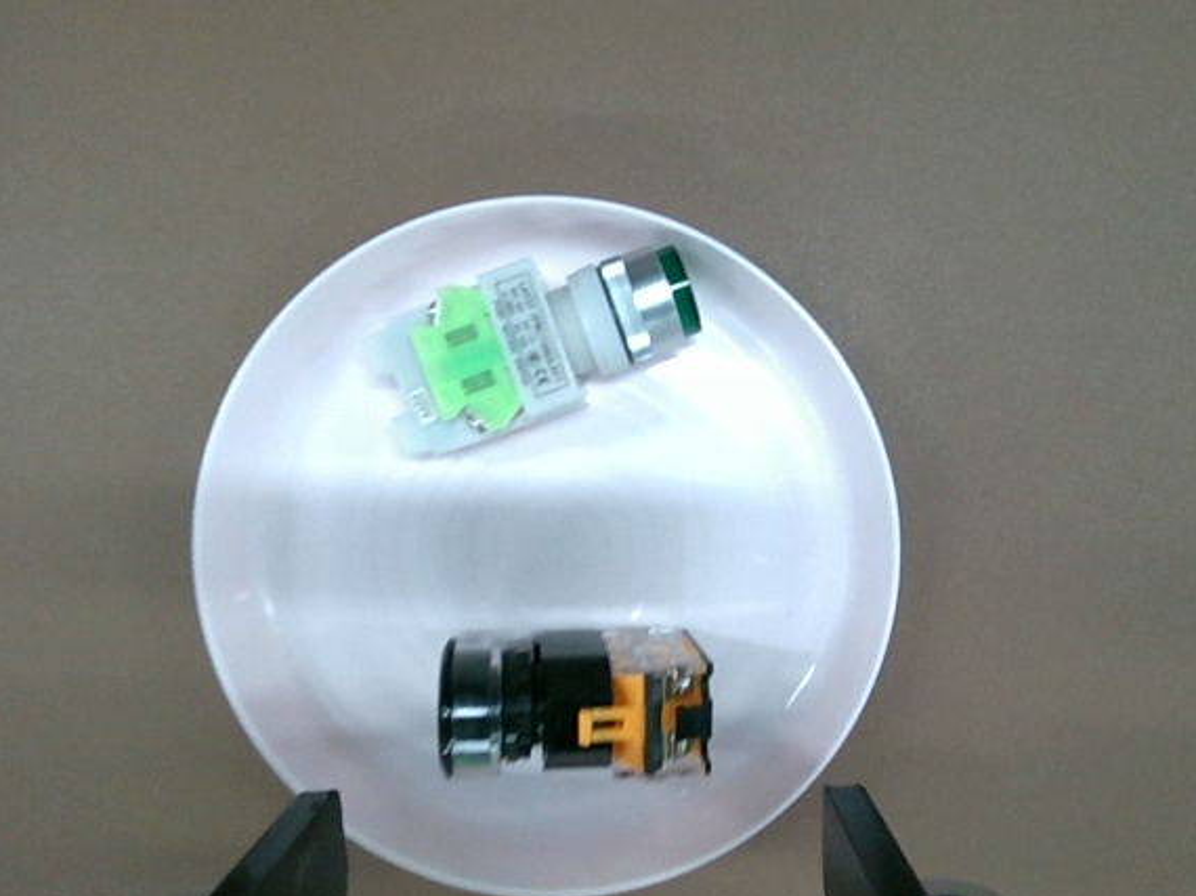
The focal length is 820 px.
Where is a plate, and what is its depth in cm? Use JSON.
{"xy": [718, 502], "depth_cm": 22.4}
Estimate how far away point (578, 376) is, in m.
0.220
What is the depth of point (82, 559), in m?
0.231
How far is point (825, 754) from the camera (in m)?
0.215
